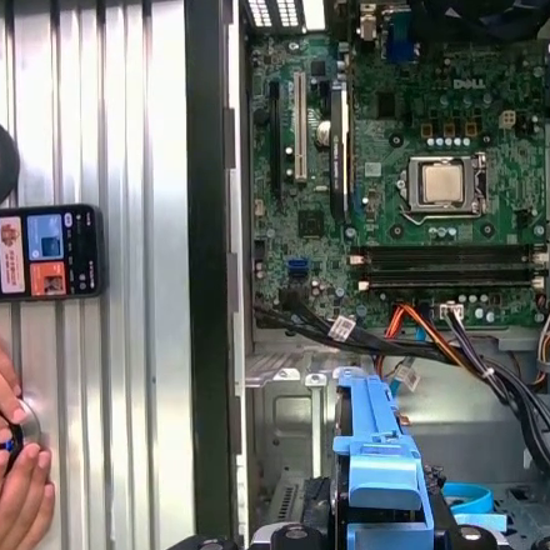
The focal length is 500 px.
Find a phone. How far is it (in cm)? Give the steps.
Position in the image: (26, 255)
Edges: (19, 208), (25, 297)
Span in the image = sqrt((25 - 19)^2 + (297 - 208)^2) = 89 px
Real span: about 7.5 cm
Depth = focal length * real span / span in the image = 500 * 7.5 / 89 = 42.1 cm
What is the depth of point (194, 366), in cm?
25.6
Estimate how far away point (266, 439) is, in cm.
42.8
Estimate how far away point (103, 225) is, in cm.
42.8
